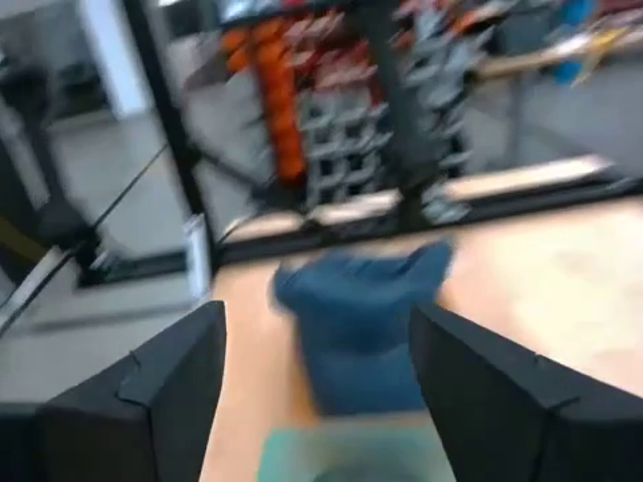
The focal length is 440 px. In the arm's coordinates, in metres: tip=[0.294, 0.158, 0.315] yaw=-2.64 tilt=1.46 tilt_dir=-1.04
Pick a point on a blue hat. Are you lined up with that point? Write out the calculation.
Blue hat: pixel (358, 322)
Going straight down, the gripper lands: below the picture
Gap right in the picture ≈ 0.018 m
Gap up in the picture ≈ 0.245 m
Picture right, in the arm's axes = (cos(yaw), sin(yaw)) = (cos(-2.64), sin(-2.64)) = (-0.877, -0.481)
Picture up, in the arm's axes = (-sin(yaw), cos(yaw)) = (0.481, -0.877)
Move = gap right × picture right + gap up × picture up = 0.018 × (-0.877, -0.481) + 0.245 × (0.481, -0.877) = (0.102, -0.224) m
Goal = tip + move = (0.294, 0.158) + (0.102, -0.224) = (0.396, -0.066) m
Distance to move = √(0.102² + (-0.224)²) = 0.246 m
Lined up (within 0.02 m)? 0.246 ≥ 0.02, so no
